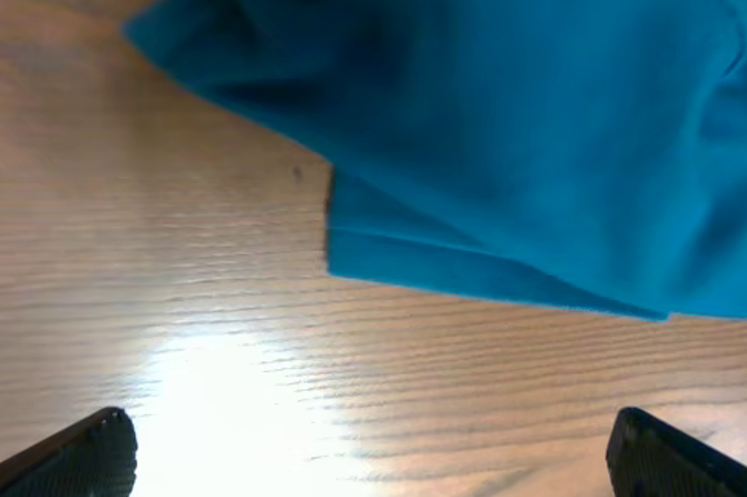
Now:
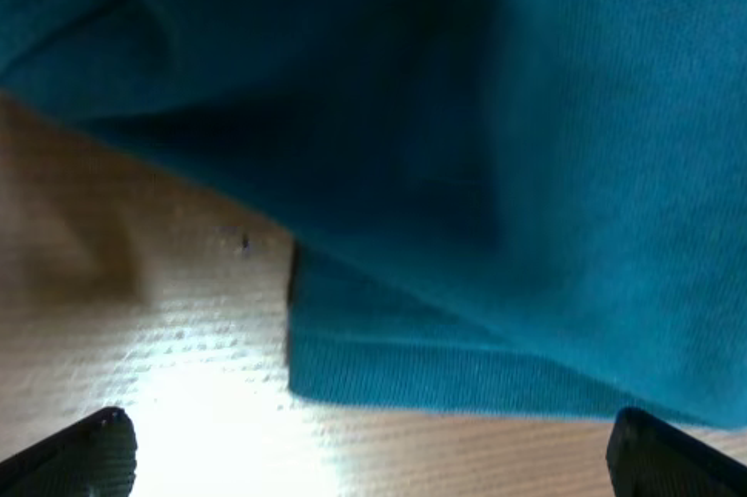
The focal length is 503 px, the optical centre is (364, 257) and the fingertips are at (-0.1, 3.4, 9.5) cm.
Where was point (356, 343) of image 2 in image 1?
[372, 239]
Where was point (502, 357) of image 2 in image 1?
[478, 255]
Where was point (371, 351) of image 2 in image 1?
[386, 244]
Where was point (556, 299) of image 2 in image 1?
[505, 206]
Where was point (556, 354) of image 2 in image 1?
[515, 252]
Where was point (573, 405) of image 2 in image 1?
[532, 295]
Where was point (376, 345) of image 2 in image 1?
[389, 239]
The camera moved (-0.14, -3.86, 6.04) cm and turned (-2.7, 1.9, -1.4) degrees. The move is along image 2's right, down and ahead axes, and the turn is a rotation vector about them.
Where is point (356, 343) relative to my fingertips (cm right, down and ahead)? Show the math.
Match in image 1: (372, 239)
Lens distortion: small
With the camera's turn undone = (372, 239) rotated by (2.7, -1.9, 1.4) degrees = (356, 215)
Disparity in y = 215 - 343 = -128 px
Pixels from centre = 215 - 257 = -42 px
Depth = (focal length × move down - pixels from centre × move ahead) / disparity = (503 × (-3.86) - (-42) × 6.04) / (-128) = (-1941.58 - (-253.68)) / (-128) = -1687.9 / (-128) = 13.2 cm
Right of the camera = (x - centre x) × depth / focal length = (356 - 364) × 13.2 / 503 = -0.2 cm
Down from the camera = (y - centre y) × depth / focal length = (343 - 257) × 13.2 / 503 = 2.3 cm
Offset = (right, down, depth) - fingertips = (-0.2, 2.3, 13.2) - (-0.1, 3.4, 9.5) = (-0.1, -1.1, 3.7) cm
Would closing now pinch that exact spot? no
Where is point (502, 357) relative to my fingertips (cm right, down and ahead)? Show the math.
Match in image 1: (478, 255)
Lens distortion: small
With the camera's turn undone = (478, 255) rotated by (2.7, -1.9, 1.4) degrees = (461, 234)
Disparity in y = 234 - 357 = -123 px
Pixels from centre = 234 - 257 = -23 px
Depth = (focal length × move down - pixels from centre × move ahead) / disparity = (503 × (-3.86) - (-23) × 6.04) / (-123) = (-1941.58 - (-138.92)) / (-123) = -1802.66 / (-123) = 14.7 cm
Right of the camera = (x - centre x) × depth / focal length = (502 - 364) × 14.7 / 503 = 4.0 cm
Down from the camera = (y - centre y) × depth / focal length = (357 - 257) × 14.7 / 503 = 2.9 cm
Offset = (right, down, depth) - fingertips = (4.0, 2.9, 14.7) - (-0.1, 3.4, 9.5) = (4.1, -0.5, 5.2) cm
Would closing now pinch that exact spot? no
